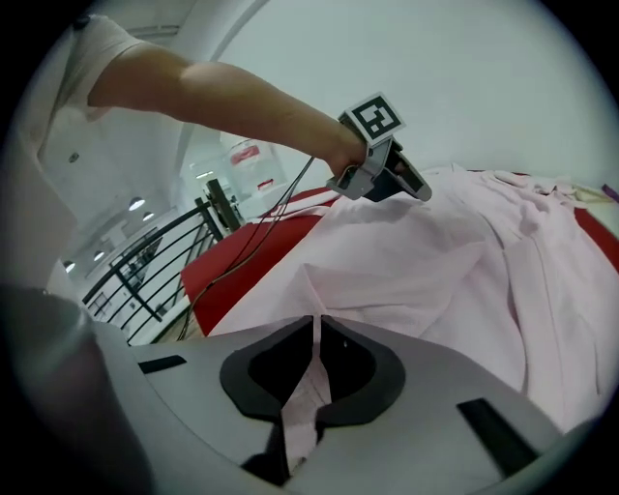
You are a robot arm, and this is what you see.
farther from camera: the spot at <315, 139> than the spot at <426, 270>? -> Yes.
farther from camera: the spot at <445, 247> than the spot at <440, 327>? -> Yes.
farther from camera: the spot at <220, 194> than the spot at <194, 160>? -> No.
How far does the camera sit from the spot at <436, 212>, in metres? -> 0.205
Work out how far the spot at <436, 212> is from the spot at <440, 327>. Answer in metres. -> 0.204
